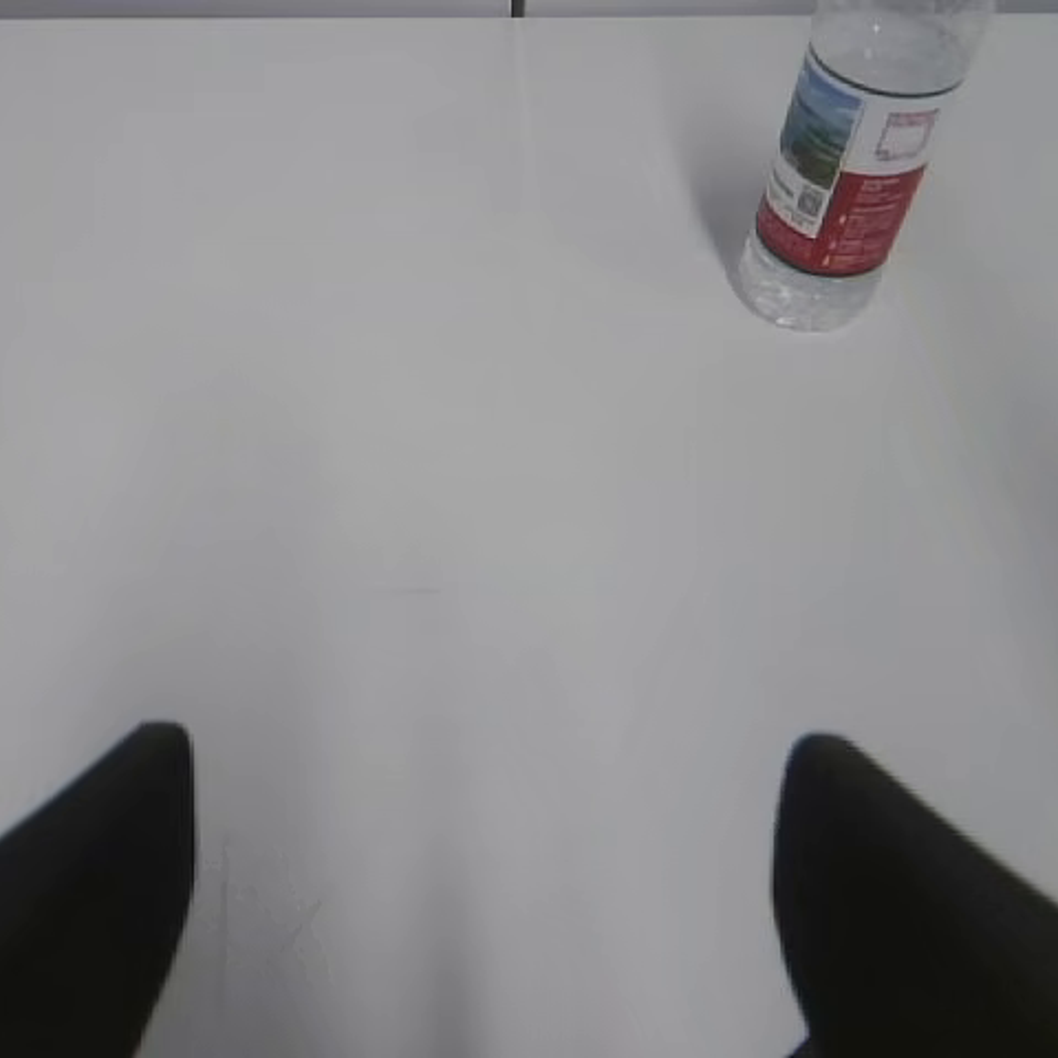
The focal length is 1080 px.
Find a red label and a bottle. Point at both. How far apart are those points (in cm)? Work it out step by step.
Red label: pixel (865, 210), depth ~ 44.0 cm
Bottle: pixel (884, 67), depth ~ 40.0 cm
Offset in the image plane ~ 4.3 cm
Depth offset = 44.0 - 40.0 = 4.0 cm
Straight-line distance = sqrt(offset in the image plane**2 + depth offset**2) = sqrt(4.3**2 + 4.0**2) = 5.9 cm
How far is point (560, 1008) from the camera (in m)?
0.31
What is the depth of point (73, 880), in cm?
8.8
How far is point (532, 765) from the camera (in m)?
0.35
